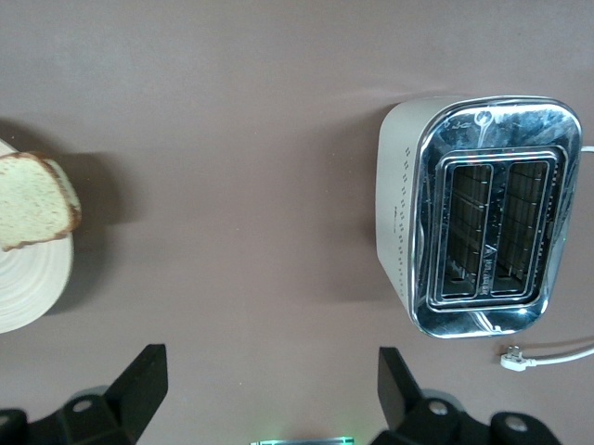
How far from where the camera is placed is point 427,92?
0.47 metres

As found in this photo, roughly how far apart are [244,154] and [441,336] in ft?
1.09

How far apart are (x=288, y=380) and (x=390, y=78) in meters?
0.51

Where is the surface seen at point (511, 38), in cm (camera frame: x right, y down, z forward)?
(27.0, -23.6, 45.1)

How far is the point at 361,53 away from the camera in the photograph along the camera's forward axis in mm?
452

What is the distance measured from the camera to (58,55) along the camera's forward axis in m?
0.44

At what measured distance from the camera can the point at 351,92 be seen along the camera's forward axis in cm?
46.7

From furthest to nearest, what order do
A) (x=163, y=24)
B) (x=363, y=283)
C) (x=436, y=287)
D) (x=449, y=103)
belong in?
1. (x=363, y=283)
2. (x=163, y=24)
3. (x=436, y=287)
4. (x=449, y=103)

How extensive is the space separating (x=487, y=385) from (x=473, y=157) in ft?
1.67

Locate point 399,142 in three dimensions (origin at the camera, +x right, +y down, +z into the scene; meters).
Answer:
(0.106, -0.086, 0.378)

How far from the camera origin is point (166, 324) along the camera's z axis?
1.894 ft

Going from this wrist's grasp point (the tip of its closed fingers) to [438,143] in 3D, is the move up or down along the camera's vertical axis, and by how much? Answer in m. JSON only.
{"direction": "up", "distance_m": 0.131}

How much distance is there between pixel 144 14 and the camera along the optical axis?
0.43 meters

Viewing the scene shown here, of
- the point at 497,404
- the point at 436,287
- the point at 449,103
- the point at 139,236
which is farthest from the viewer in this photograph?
the point at 497,404

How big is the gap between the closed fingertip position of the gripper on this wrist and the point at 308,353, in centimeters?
46.9

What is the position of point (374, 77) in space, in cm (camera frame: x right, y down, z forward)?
(9.7, -19.0, 46.2)

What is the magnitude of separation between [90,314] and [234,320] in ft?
0.75

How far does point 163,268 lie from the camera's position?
544 mm

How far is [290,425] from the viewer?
0.66m

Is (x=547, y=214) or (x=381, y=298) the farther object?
(x=381, y=298)

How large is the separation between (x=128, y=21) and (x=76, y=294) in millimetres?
403

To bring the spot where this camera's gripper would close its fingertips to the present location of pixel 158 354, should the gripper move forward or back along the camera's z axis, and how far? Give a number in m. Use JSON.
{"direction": "back", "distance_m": 0.022}

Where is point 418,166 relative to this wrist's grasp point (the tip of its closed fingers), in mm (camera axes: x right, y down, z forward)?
(119, -112, 163)

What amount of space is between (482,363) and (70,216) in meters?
0.69

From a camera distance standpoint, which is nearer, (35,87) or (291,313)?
(35,87)

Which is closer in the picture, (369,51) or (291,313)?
(369,51)

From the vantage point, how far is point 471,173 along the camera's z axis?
349 mm
